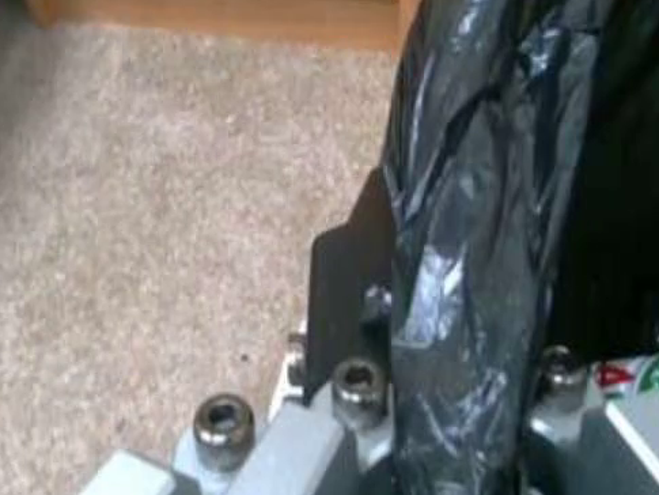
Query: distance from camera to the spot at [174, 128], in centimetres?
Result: 57.1 cm
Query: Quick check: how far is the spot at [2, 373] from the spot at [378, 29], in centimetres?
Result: 36.3 cm
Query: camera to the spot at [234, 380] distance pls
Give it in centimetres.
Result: 44.6 cm
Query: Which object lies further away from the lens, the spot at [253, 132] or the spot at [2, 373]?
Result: The spot at [253, 132]
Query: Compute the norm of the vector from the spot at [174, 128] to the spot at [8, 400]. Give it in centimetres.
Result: 21.3 cm
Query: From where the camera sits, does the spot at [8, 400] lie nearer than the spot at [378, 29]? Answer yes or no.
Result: Yes
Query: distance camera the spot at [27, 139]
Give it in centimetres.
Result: 58.3 cm
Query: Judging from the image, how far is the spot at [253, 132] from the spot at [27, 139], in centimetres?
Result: 20.4 cm
